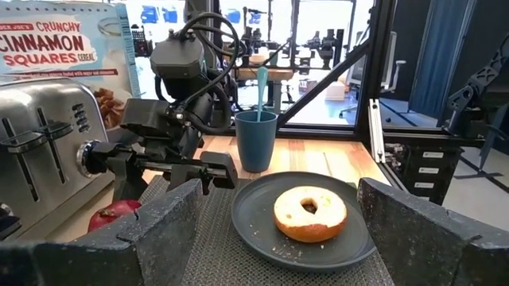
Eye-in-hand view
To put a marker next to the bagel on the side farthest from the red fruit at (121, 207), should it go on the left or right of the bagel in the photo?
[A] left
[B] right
[B] right
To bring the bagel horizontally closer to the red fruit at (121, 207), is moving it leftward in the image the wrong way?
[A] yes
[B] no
[B] no
